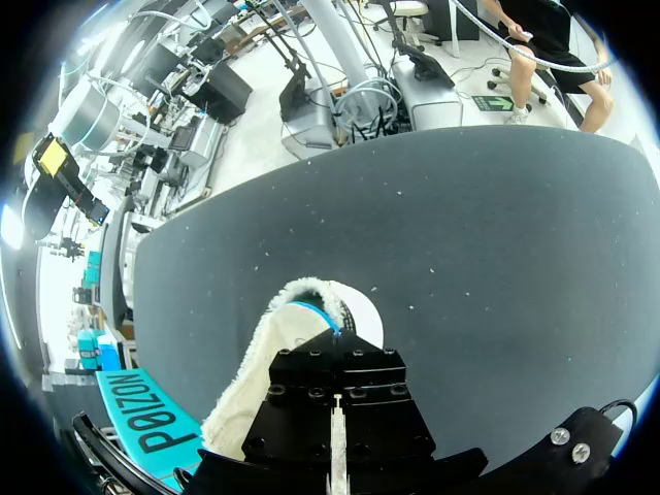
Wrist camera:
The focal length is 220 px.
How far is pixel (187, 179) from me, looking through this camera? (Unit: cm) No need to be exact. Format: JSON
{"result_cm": 158}
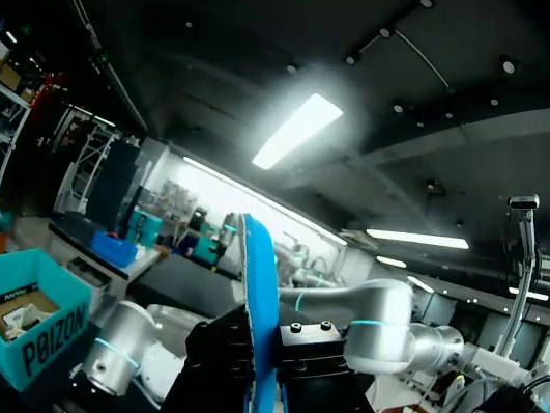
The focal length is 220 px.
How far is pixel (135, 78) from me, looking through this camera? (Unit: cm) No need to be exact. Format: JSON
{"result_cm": 297}
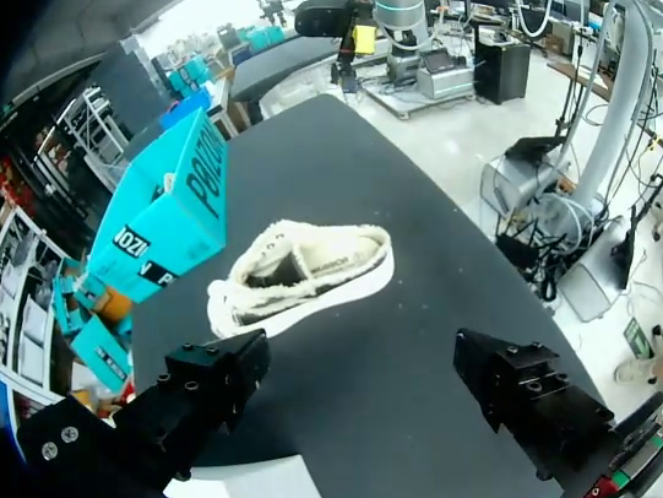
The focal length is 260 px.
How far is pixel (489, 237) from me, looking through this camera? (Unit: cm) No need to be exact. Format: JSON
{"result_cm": 96}
